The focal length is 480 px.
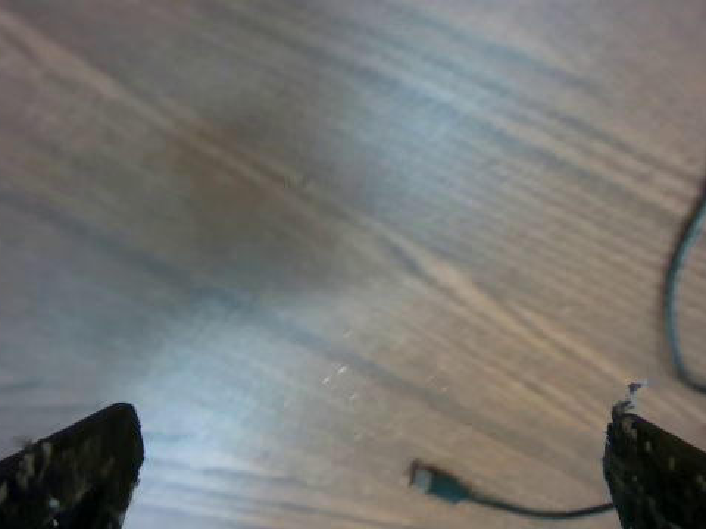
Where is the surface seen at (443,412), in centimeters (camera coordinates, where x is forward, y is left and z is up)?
(29.4, -5.6, -9.2)

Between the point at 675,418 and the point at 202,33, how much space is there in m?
0.372

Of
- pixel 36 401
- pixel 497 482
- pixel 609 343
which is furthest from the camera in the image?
pixel 497 482

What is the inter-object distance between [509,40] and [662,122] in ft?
0.328

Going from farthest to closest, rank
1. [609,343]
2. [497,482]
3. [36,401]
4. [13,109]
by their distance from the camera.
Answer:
1. [497,482]
2. [609,343]
3. [36,401]
4. [13,109]

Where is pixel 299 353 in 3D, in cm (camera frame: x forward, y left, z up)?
(27.0, 3.0, -5.0)

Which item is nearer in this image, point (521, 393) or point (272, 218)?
point (272, 218)

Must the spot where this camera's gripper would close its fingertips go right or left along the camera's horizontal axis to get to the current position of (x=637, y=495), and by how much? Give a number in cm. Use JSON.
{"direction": "right", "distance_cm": 4.6}

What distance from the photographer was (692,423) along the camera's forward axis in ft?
1.048

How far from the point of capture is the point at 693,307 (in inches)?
11.40

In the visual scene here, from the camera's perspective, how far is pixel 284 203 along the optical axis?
24.3 centimetres

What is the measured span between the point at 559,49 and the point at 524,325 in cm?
15.2

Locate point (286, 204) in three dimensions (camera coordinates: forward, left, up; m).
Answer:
(0.244, 0.033, 0.030)

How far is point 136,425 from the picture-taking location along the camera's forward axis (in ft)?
0.313

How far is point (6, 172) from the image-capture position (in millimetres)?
226

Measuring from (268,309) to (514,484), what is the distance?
0.208m

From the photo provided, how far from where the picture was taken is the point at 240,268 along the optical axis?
0.825 ft

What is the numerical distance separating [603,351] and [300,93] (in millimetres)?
238

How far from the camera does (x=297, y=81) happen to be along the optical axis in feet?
0.742

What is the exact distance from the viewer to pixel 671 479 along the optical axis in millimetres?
72

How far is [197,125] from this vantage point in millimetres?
228

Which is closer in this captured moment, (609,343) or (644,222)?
(644,222)

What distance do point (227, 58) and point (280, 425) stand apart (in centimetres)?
20.0

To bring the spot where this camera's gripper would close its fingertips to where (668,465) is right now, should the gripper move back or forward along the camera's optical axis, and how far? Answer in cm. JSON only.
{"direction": "back", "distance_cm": 2.2}

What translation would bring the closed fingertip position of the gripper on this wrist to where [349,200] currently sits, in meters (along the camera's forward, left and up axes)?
(0.151, 0.006, 0.067)

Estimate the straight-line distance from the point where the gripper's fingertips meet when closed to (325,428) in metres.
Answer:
0.204

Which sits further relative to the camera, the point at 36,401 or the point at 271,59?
the point at 36,401
